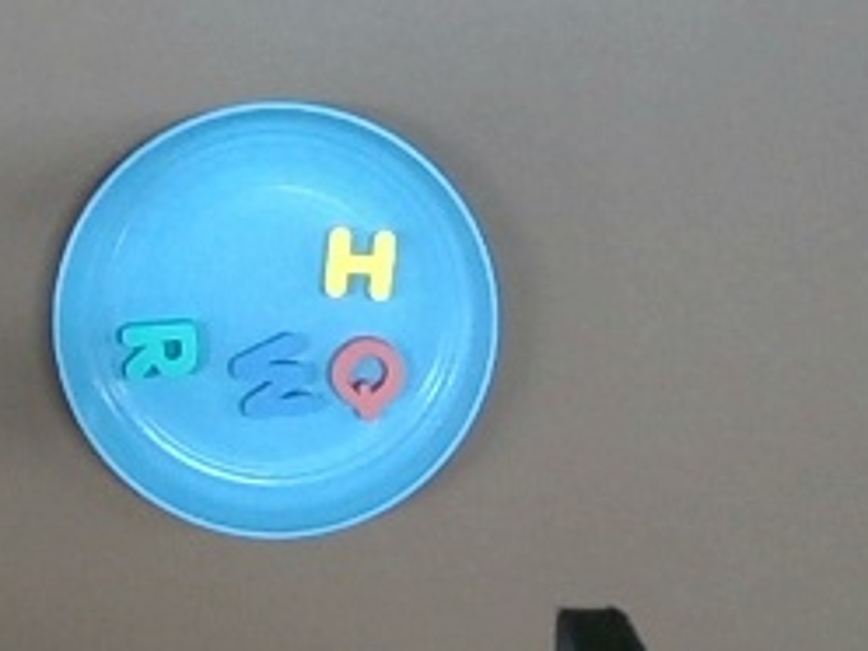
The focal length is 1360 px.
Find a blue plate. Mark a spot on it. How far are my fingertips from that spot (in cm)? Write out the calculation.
Where the fingertips would meet: pixel (159, 631), depth ≈ 16.4 cm
Blue plate: pixel (278, 288), depth ≈ 61.9 cm
Ahead = object depth - fingertip depth = 61.9 - 16.4 = 45.5 cm
Right of the fingertips ≈ 2.4 cm
Down from the fingertips ≈ 0.9 cm
Straight-line distance = sqrt(ahead^2 + right^2 + down^2) = sqrt(45.5^2 + 2.4^2 + 0.9^2) = 45.6 cm
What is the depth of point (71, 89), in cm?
61.4
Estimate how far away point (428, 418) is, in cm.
61.5
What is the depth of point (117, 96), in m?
0.614
